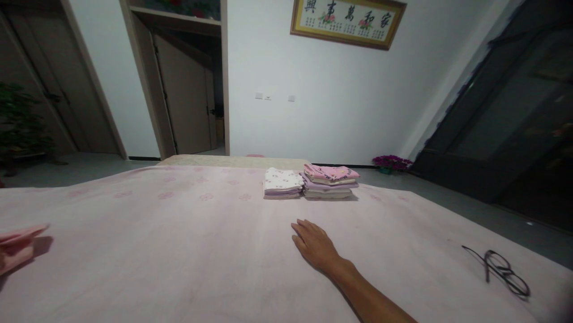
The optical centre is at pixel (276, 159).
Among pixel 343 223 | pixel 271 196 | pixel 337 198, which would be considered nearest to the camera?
pixel 343 223

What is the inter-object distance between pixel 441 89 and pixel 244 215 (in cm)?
256.3

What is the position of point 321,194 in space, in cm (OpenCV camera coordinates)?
(19.0, 19.5, 59.1)

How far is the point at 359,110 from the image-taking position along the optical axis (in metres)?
1.804

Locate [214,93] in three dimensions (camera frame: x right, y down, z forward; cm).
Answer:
(-104.3, -143.2, 230.8)

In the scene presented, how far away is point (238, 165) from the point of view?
2.976 feet

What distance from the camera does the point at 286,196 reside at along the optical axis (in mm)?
571

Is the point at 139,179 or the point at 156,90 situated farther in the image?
the point at 156,90

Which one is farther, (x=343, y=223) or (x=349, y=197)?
(x=349, y=197)

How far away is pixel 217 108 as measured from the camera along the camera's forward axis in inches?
98.72

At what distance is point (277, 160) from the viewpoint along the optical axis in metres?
1.070

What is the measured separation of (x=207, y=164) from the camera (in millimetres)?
896

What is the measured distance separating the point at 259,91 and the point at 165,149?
1.664 m

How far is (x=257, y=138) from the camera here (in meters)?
1.993

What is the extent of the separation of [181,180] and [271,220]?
50.4 cm

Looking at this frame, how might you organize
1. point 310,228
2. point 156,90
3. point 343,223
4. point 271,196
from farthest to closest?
point 156,90 → point 271,196 → point 343,223 → point 310,228

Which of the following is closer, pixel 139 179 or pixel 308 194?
pixel 308 194

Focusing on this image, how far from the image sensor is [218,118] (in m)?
2.602

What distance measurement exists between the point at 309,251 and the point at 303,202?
0.249 metres

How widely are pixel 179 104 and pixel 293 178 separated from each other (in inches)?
85.00

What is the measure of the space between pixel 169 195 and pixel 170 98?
1951 mm

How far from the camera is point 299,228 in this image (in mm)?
404

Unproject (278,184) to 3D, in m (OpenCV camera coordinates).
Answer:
(0.005, 0.133, 0.573)
